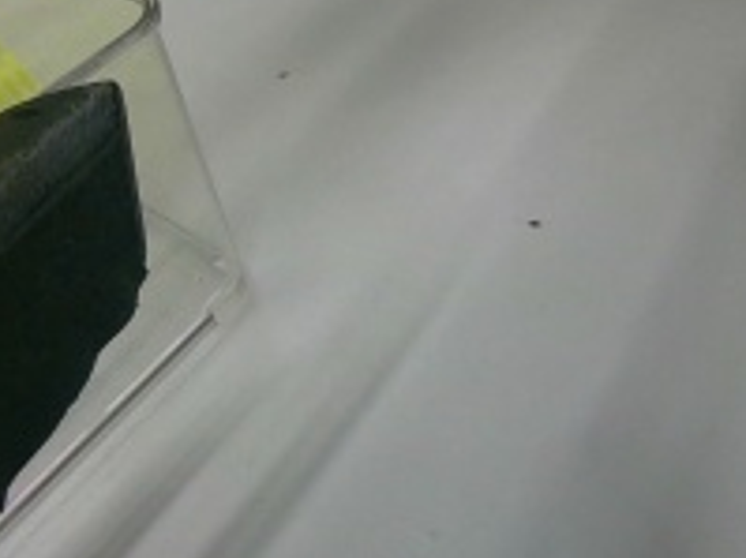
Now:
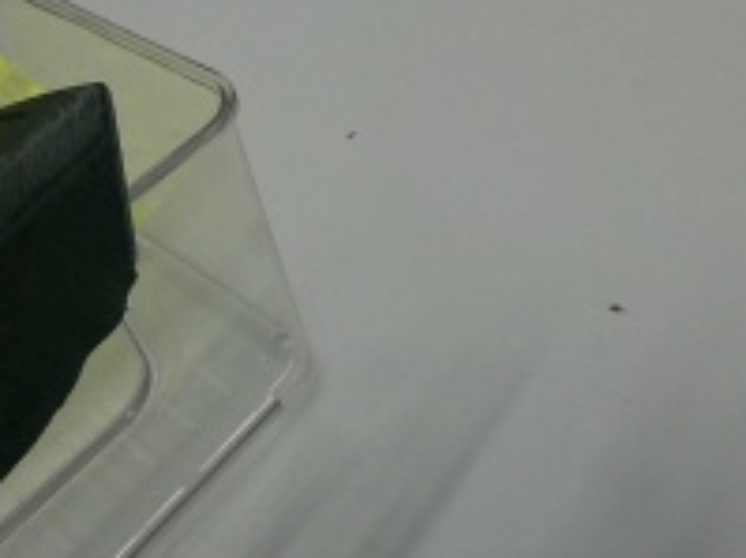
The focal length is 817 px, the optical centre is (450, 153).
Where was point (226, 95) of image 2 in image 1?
[149, 4]
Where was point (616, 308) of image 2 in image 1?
[536, 224]
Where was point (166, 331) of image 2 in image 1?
hidden
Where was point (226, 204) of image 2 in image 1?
[153, 110]
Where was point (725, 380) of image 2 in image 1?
[634, 282]
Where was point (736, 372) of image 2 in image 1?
[645, 275]
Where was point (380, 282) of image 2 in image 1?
[311, 207]
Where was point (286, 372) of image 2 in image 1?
[220, 290]
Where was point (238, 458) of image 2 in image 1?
[174, 369]
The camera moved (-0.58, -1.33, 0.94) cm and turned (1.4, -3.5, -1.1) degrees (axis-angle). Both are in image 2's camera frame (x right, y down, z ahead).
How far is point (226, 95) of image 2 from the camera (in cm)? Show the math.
Match in image 1: (149, 4)
Lens distortion: small
Corrected for the turn = (149, 4) rotated by (-1.4, 3.5, 1.1) degrees = (208, 22)
Parallax in y = 22 - 95 = -73 px
Pixels from centre = 22 - 153 = -131 px
Depth = (focal length * move down - pixels from centre * move ahead) / parallax = (817 * (-1.33) - (-131) * 0.94) / (-73) = (-1086.61 - (-123.14)) / (-73) = -963.47 / (-73) = 13.2 cm
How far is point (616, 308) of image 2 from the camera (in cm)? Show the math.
Match in image 1: (536, 224)
Lens distortion: small
Corrected for the turn = (536, 224) rotated by (-1.4, 3.5, 1.1) degrees = (586, 247)
Parallax in y = 247 - 308 = -61 px
Pixels from centre = 247 - 153 = 94 px
Depth = (focal length * move down - pixels from centre * move ahead) / parallax = (817 * (-1.33) - 94 * 0.94) / (-61) = (-1086.61 - 88.36) / (-61) = -1174.97 / (-61) = 19.3 cm
